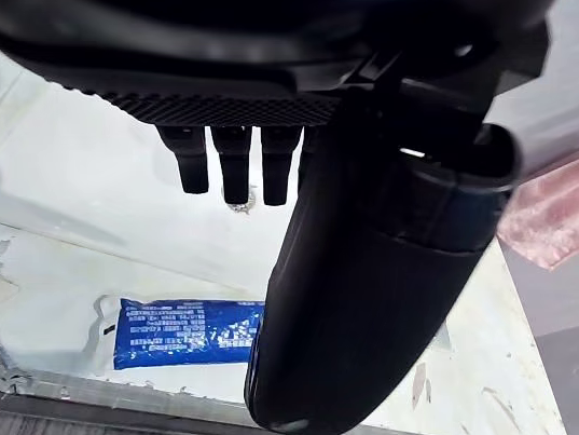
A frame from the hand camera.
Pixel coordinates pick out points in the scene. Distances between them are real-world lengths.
The segment joining pixel column 564, row 199 and pixel column 316, row 370 has a length of 31.5 inches.
From the viewpoint of this photo, pixel column 120, row 357 is 7.5 inches away.
From the lens, pixel column 67, row 272 is about 8.3 inches away.
Pixel column 316, row 370 lies at roughly 2.6 inches from the camera.
